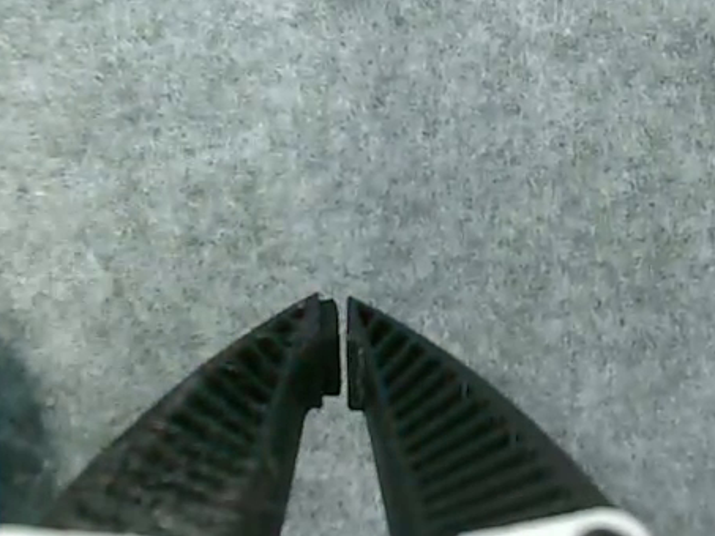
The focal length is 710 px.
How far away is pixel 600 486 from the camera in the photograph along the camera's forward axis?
0.521 feet

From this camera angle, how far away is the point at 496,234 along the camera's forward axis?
0.539 feet

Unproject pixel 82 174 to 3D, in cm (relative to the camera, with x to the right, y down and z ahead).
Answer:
(-6.3, -2.2, 16.8)

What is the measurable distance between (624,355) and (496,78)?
0.071 metres

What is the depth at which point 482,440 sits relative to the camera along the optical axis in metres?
0.097

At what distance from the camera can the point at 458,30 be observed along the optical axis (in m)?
0.169

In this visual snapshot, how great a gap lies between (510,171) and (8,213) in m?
0.116

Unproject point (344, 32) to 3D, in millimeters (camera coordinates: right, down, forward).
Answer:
(-3, -57, 169)

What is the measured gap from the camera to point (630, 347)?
0.528 feet

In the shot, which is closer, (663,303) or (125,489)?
(125,489)

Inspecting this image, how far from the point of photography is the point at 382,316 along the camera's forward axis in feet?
0.408

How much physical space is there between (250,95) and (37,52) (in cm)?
5.2

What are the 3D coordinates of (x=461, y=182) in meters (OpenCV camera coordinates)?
(0.024, -0.020, 0.165)

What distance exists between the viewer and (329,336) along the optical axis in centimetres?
12.4

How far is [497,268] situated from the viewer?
0.536ft

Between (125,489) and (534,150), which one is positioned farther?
(534,150)

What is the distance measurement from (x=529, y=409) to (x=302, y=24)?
0.342 ft

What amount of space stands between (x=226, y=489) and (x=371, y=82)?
108 millimetres

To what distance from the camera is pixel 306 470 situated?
0.161m
